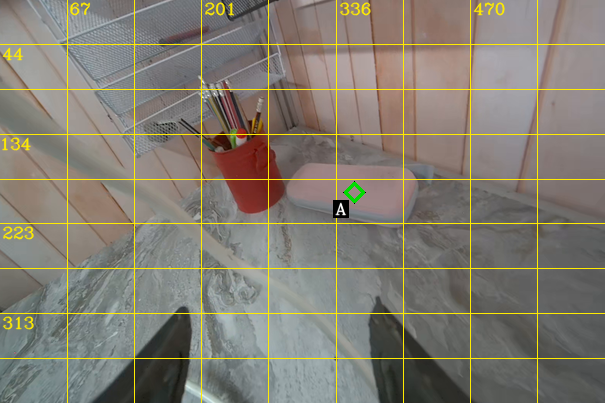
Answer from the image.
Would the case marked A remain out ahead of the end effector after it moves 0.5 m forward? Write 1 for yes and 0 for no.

0

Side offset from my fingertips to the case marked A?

right 0.090 m

